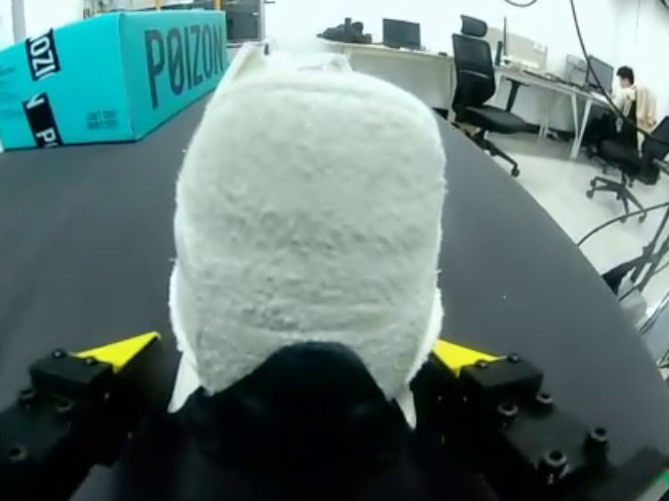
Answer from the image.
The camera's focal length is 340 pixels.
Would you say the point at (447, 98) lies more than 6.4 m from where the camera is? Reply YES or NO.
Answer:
NO
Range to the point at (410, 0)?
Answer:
about 2.38 m
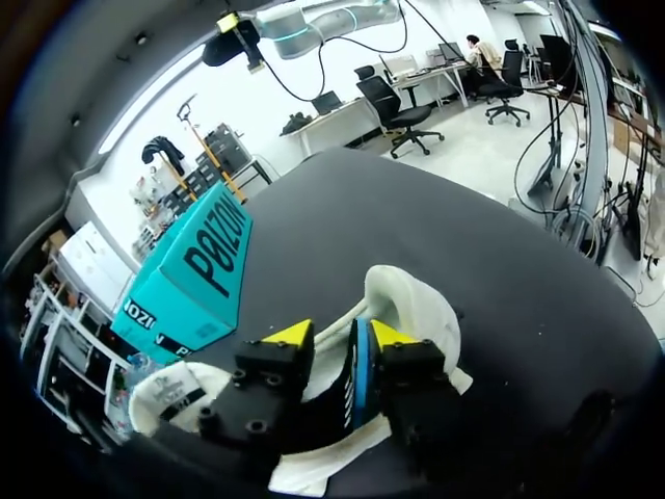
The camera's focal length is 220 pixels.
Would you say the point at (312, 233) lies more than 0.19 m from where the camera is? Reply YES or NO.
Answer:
YES
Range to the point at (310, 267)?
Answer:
about 0.33 m
